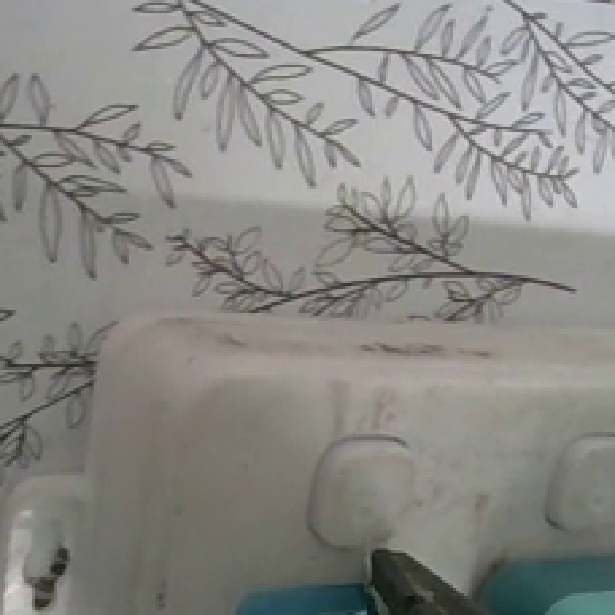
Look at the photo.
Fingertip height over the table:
1.9 centimeters.
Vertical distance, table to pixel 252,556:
3.1 centimeters.
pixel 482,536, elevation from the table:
3.1 centimeters.
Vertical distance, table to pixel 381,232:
0.0 centimeters.
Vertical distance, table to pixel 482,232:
0.0 centimeters.
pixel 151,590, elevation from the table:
2.9 centimeters.
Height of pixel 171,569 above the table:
3.0 centimeters.
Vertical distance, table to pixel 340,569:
3.1 centimeters.
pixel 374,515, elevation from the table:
3.2 centimeters.
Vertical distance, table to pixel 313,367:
2.9 centimeters.
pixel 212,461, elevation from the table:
3.1 centimeters.
